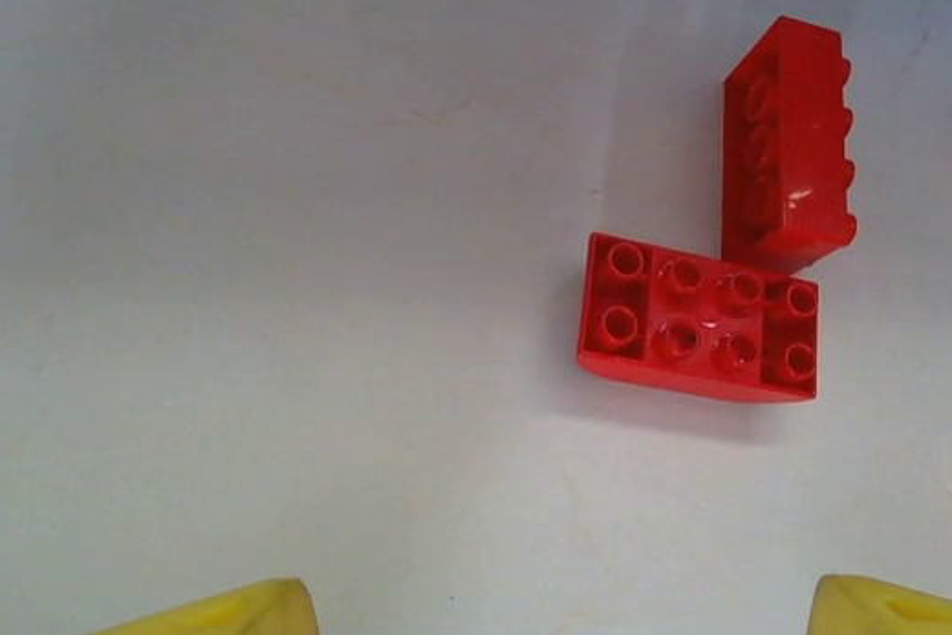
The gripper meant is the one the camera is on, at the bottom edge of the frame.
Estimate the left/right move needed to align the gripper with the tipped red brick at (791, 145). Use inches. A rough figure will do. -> right: 2 inches
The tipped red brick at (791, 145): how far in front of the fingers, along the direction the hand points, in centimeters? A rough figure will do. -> 12 centimeters
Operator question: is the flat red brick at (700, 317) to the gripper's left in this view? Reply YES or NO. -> NO
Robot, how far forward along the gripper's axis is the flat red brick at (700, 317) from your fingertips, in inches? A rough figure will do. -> 4 inches
